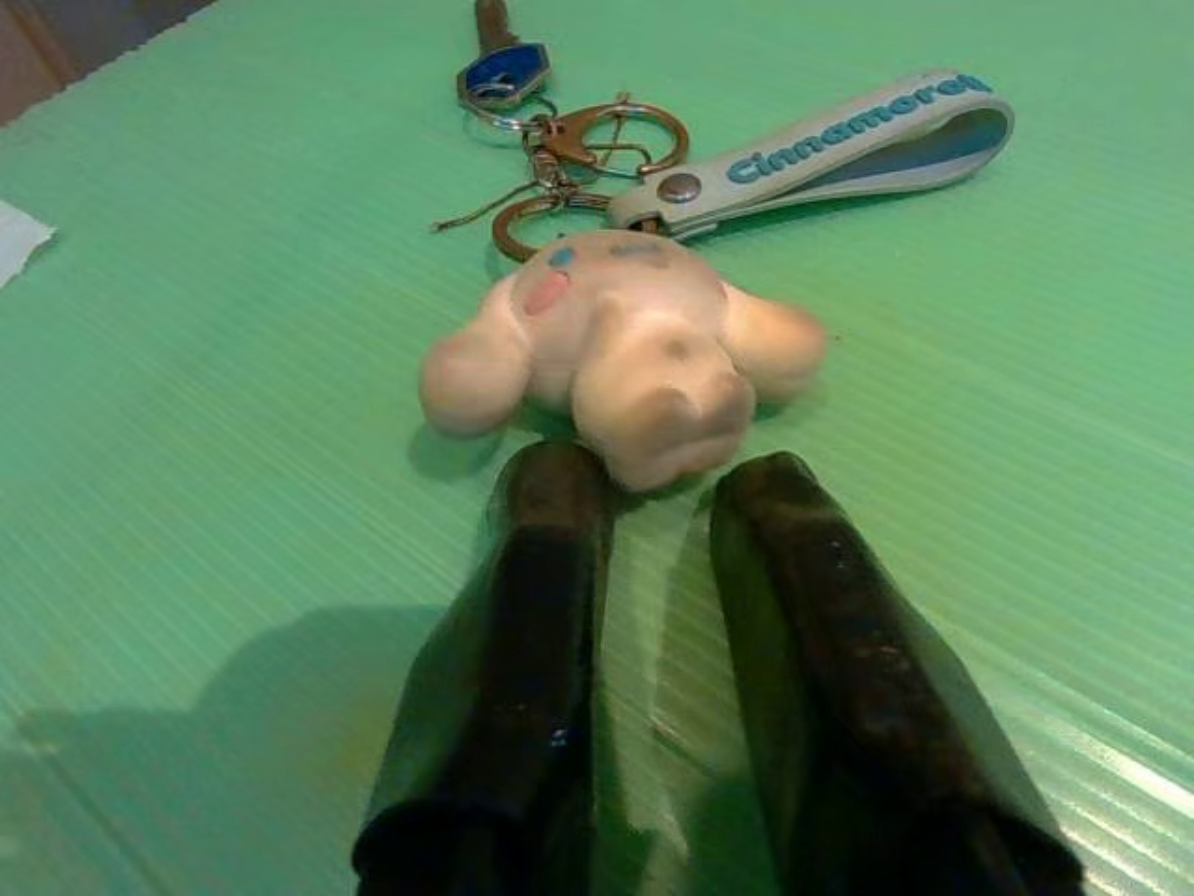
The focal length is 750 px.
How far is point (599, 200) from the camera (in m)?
0.145
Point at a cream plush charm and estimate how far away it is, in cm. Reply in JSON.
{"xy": [625, 353], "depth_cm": 9.9}
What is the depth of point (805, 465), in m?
0.102
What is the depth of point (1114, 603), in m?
0.093
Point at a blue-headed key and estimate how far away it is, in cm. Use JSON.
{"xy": [506, 77], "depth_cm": 16.4}
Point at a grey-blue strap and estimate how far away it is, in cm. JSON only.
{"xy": [851, 133], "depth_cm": 13.0}
